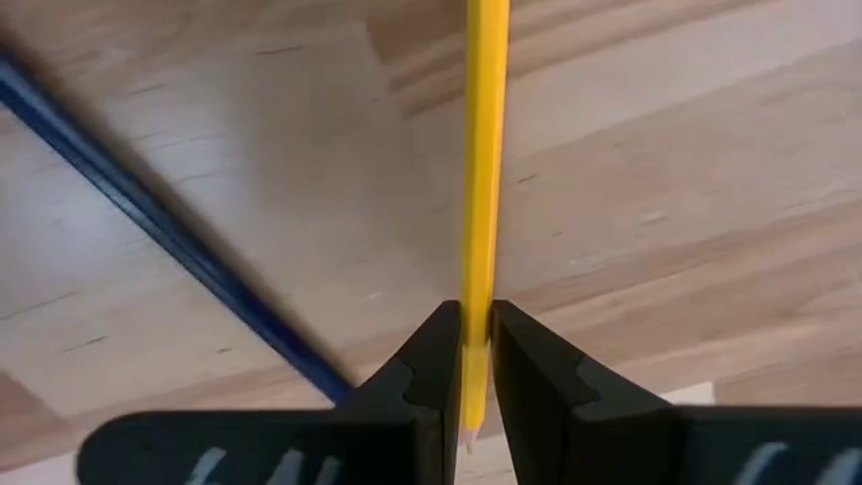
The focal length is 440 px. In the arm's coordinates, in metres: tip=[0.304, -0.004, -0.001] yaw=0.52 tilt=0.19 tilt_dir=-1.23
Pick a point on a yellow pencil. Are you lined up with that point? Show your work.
Yellow pencil: pixel (481, 160)
Spot straight below the gripper: (479, 294)
Error right in the picture: about -0.002 m
Error up in the picture: about 0.040 m
Picture right, in the arm's axes = (cos(yaw), sin(yaw)) = (cos(0.52), sin(0.52)) = (0.868, 0.497)
Picture up, in the arm's axes = (-sin(yaw), cos(yaw)) = (-0.497, 0.868)
Move = error right * picture right + error up * picture up = -0.002 * (0.868, 0.497) + 0.040 * (-0.497, 0.868) = (-0.022, 0.034) m
Goal = tip + move = (0.304, -0.004) + (-0.022, 0.034) = (0.282, 0.030) m
Length of the move = sqrt((-0.022)^2 + 0.034^2) = 0.040 m
Lined up (within 0.02 m)? 0.040 >= 0.02, so no
